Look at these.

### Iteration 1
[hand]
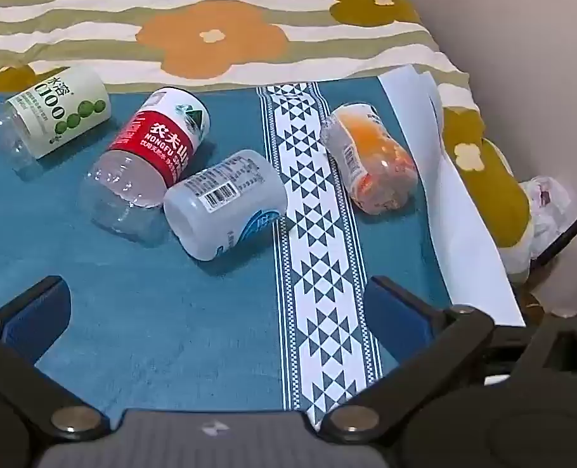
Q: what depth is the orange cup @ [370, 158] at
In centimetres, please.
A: roughly 36.7 cm
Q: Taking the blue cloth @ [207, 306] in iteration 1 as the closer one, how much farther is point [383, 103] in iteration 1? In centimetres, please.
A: roughly 16.2 cm
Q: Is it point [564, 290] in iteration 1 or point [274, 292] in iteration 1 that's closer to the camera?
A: point [274, 292] in iteration 1

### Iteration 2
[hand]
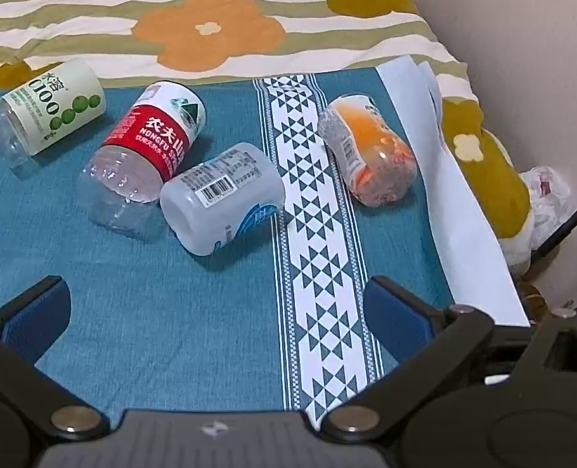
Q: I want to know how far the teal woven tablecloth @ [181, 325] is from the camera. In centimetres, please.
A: roughly 31.8 cm
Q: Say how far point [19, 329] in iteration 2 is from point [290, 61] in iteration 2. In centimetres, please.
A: roughly 77.1 cm
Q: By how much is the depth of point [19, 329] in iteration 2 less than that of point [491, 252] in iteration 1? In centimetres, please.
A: 22.4 cm
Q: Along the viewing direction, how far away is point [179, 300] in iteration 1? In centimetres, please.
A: roughly 33.3 cm
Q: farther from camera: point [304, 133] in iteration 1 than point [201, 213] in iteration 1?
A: yes
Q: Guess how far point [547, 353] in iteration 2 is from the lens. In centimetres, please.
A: roughly 7.5 cm
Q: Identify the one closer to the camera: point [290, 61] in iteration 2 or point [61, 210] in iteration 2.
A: point [61, 210] in iteration 2
